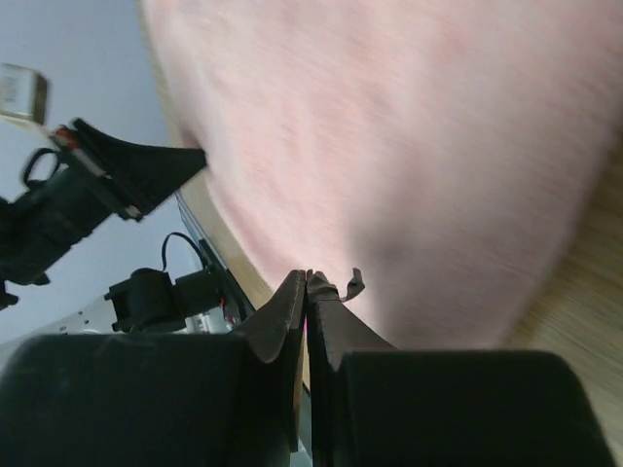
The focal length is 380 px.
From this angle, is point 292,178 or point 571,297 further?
point 292,178

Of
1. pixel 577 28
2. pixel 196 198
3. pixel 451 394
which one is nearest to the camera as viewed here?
pixel 451 394

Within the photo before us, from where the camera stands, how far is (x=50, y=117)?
0.642 m

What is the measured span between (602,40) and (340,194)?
0.116m

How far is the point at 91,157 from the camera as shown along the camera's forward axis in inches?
12.39

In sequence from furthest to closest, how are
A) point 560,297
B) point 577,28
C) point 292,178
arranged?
point 292,178 > point 560,297 > point 577,28

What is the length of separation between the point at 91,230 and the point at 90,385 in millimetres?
361

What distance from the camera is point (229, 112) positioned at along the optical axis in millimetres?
281

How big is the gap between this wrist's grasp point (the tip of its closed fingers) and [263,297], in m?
0.252

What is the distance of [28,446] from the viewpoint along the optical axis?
29 mm

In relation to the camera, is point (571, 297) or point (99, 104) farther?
point (99, 104)

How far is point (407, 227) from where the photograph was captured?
14.5 centimetres

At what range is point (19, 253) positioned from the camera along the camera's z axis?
318 millimetres

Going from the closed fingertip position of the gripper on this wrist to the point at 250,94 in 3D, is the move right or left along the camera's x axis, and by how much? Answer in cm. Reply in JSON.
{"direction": "left", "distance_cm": 3.6}

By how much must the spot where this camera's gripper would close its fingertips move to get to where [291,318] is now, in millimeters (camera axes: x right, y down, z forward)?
(-2, 3, -55)

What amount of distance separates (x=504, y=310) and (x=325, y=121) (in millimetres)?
106

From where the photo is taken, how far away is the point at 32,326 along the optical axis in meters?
0.770

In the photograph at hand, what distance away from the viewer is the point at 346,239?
0.620 ft

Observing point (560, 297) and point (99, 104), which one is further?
point (99, 104)

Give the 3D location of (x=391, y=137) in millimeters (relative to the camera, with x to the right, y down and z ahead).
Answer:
(28, -34, 137)

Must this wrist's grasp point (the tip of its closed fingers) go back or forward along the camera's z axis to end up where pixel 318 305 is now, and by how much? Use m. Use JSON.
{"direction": "back", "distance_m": 0.046}

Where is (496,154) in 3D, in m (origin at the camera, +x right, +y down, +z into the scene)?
(0.049, -0.021, 0.102)

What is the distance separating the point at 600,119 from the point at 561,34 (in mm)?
20

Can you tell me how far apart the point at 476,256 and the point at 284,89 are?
12.9 centimetres

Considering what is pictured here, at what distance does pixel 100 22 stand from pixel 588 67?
74.7 cm

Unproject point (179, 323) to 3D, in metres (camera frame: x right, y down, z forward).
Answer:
(-0.186, 0.126, 0.530)

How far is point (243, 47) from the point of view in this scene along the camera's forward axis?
0.222 metres
